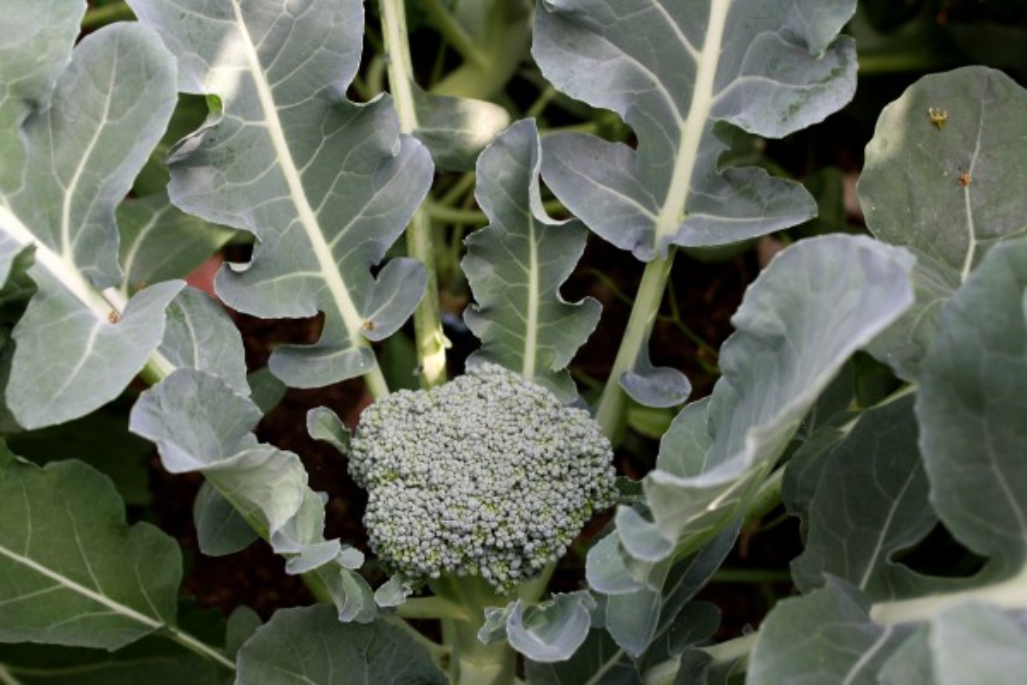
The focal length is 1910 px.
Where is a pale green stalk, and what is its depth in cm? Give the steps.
Pixel: (634, 341)
Edges: (603, 430), (671, 247)
Apparent size = √((671 − 603)² + (430 − 247)²) = 195 px
True size ≈ 9.1 cm
Distance from the camera = focal length × true size / apparent size = 1910 × 9.1 / 195 = 89.1 cm
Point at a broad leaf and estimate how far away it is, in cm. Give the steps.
Pixel: (765, 384)
Edges: (639, 559), (872, 244)
Apparent size = √((872 − 639)² + (559 − 244)²) = 392 px
True size ≈ 14.5 cm
Distance from the camera = focal length × true size / apparent size = 1910 × 14.5 / 392 = 70.7 cm
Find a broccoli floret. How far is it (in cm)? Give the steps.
Pixel: (480, 476)
Edges: (356, 480), (613, 470)
Apparent size = √((613 − 356)² + (480 − 470)²) = 257 px
True size ≈ 11.3 cm
Distance from the camera = focal length × true size / apparent size = 1910 × 11.3 / 257 = 84.0 cm
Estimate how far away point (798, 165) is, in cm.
123.6
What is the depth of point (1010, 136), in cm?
84.2
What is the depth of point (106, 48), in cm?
80.7
